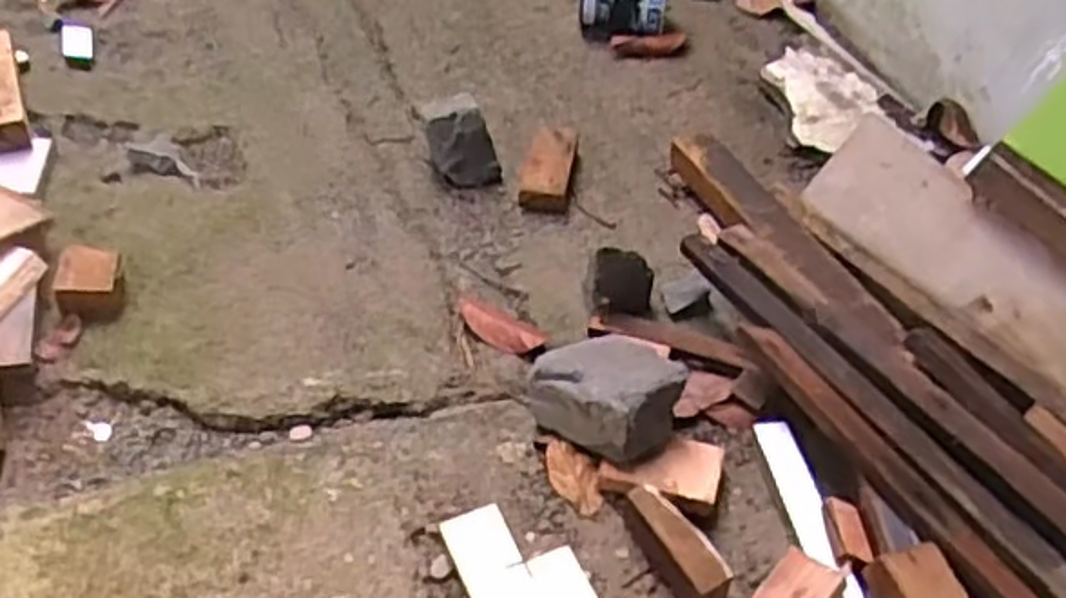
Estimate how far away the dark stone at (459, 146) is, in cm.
129.7
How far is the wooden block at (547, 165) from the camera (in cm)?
132.3
